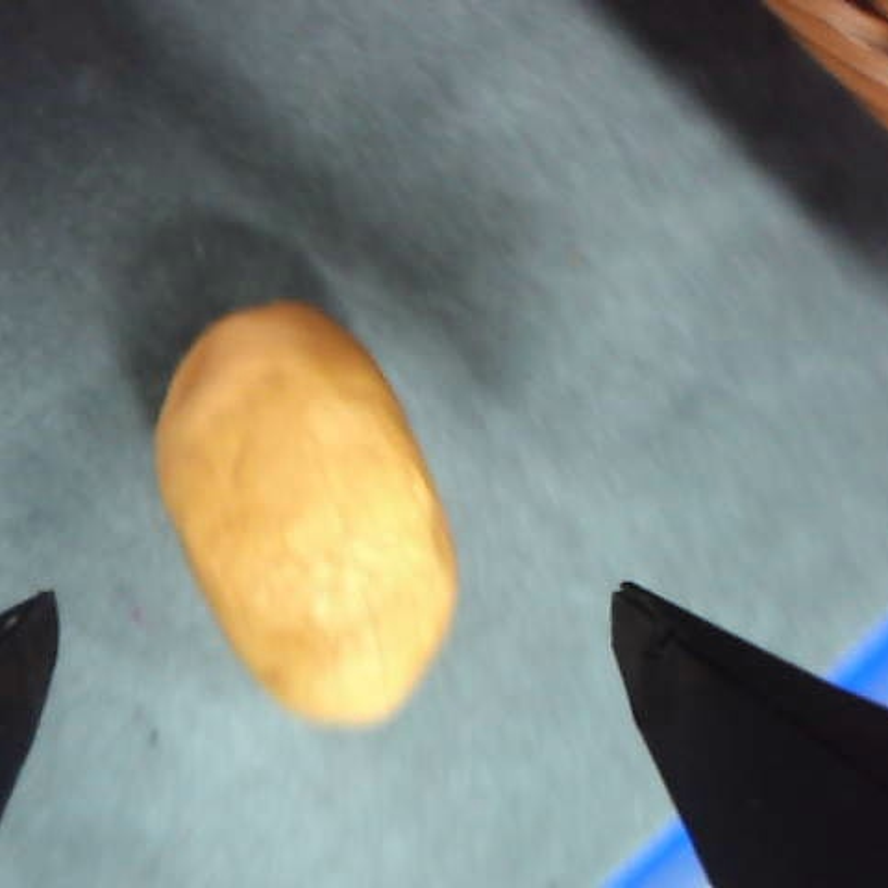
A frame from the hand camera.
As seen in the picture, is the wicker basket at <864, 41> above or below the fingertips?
above
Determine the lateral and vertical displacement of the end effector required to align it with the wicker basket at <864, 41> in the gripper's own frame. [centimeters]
right 10.4 centimeters / up 8.8 centimeters
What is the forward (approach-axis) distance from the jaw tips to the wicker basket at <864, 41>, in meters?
around 0.069 meters
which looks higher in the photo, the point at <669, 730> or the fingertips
the fingertips
